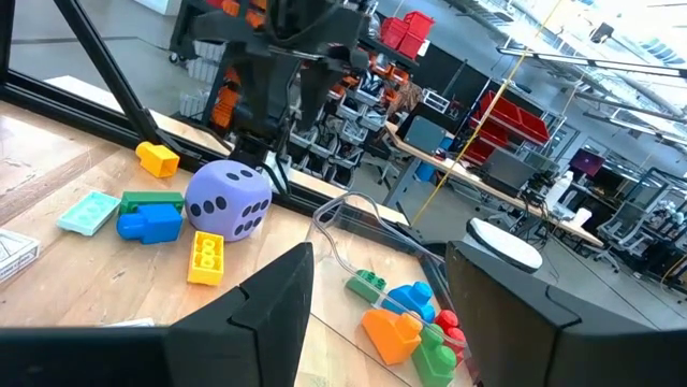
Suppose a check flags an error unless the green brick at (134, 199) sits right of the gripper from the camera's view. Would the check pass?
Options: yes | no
no
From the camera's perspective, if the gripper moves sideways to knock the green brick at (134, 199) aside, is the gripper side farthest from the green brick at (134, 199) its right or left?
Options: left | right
right
